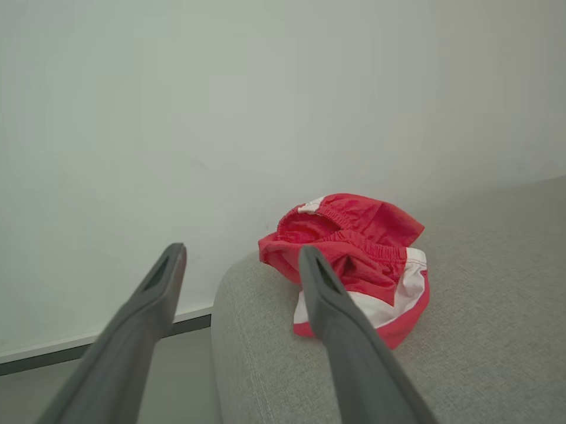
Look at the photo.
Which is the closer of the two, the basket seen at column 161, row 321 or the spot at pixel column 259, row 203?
This photo doesn't show any basket.

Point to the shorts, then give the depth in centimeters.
column 354, row 258, 25 centimetres

